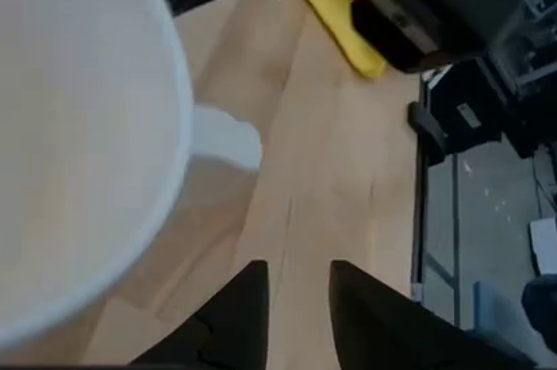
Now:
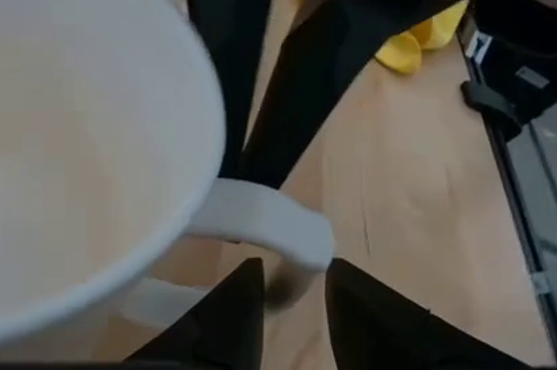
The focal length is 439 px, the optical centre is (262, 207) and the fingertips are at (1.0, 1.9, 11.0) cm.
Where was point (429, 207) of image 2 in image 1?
[350, 202]
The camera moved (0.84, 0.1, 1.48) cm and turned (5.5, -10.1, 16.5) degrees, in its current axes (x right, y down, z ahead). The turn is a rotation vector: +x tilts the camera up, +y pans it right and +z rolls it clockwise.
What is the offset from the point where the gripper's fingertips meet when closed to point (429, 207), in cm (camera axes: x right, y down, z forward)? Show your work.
Same point in image 1: (350, 202)
Lens distortion: small
Without the rotation = (350, 202) rotated by (-5.5, 10.1, -16.5) degrees = (434, 207)
Parallax in x = 434 - 429 = 5 px, too small to triangulate
Depth ≈ 25.4 cm
Right of the camera = (x - centre x) · depth / focal length = (429 - 262) · 25.4 / 439 = 9.7 cm
Down from the camera = (y - centre y) · depth / focal length = (207 - 207) · 25.4 / 439 = 0.0 cm
From the fingertips = (right, down, depth) - fingertips = (9.7, 0.0, 25.4) - (1.0, 1.9, 11.0) = (8.7, -1.9, 14.4) cm
If I closed now, would that point be between the fingertips? no
